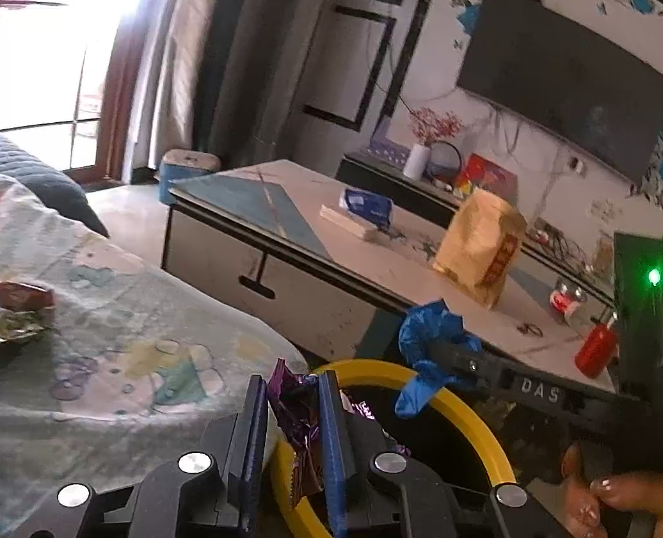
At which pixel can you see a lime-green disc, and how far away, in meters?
The camera can't see the lime-green disc from here.

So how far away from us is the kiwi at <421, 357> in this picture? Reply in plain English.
There isn't a kiwi in this view.

Find the depth of the yellow-rimmed trash bin at <474, 420>. Reply in plain English.
From the lens, the yellow-rimmed trash bin at <474, 420> is about 0.42 m away.

Say which is nearer to the lens: the wall TV at <564, 81> or point <544, 462>. Reply in plain English.
Weighing the wall TV at <564, 81> against point <544, 462> for camera distance, the nearer is point <544, 462>.

How distant is the purple foil wrapper at <298, 433> from point <39, 93>? Reply in plain English.
The straight-line distance between point <39, 93> and the purple foil wrapper at <298, 433> is 2.03 m.

